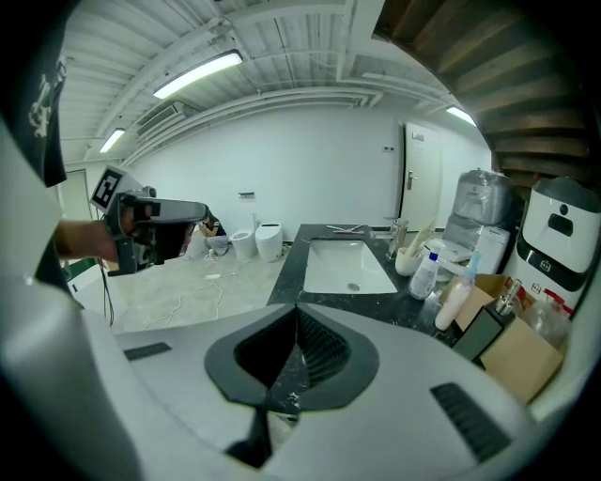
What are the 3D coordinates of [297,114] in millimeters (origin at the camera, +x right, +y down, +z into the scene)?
(-46, -2089, 1959)

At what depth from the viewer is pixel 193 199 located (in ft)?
8.833

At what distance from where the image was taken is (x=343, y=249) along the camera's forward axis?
0.778 metres

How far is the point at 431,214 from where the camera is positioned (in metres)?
2.200

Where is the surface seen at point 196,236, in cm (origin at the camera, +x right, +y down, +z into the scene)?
(-201.9, -2.2, 242.2)

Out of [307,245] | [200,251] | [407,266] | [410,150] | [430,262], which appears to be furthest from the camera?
[200,251]

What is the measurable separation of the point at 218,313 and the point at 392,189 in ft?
10.497

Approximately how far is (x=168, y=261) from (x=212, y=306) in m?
1.925

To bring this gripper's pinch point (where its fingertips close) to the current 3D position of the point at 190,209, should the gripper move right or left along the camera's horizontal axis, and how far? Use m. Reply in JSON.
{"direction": "left", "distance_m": 0.143}

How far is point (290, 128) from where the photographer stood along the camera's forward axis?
2.062 metres

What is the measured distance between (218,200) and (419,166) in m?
3.920

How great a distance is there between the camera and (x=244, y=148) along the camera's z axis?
2.249m

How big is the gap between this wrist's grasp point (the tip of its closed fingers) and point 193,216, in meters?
0.172

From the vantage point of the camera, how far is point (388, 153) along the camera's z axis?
2.033 meters

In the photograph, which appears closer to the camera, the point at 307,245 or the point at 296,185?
the point at 307,245

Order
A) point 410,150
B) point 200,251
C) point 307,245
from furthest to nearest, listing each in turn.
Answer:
point 200,251
point 410,150
point 307,245

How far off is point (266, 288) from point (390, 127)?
3246mm

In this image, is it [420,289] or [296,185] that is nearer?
[420,289]

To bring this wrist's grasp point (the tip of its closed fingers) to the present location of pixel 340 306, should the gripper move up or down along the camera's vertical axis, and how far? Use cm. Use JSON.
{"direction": "down", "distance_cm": 12.7}

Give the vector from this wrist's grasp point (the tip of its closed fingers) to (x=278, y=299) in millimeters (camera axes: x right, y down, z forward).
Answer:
(-53, 118, 265)

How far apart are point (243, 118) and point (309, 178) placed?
1.679 metres

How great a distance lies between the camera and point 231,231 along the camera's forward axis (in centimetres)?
287.3

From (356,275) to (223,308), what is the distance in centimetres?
141.0

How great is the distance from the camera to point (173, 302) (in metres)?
1.321

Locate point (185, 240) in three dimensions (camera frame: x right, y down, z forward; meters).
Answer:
(-0.183, 0.006, 0.191)

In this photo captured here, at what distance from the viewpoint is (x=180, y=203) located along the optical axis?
15.3 cm
